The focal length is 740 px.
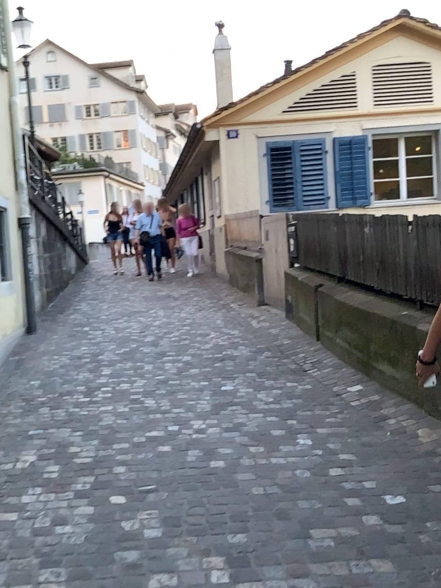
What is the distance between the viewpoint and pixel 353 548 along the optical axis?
3.01m

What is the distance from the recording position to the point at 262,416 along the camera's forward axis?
493cm

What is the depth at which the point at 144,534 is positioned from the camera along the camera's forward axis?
314 centimetres

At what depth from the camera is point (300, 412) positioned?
16.4 ft

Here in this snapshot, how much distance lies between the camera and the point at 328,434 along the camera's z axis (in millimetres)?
4513

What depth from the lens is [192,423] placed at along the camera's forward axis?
4.80m

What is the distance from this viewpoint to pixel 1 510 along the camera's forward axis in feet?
11.2

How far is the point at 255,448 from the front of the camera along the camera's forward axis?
427 cm
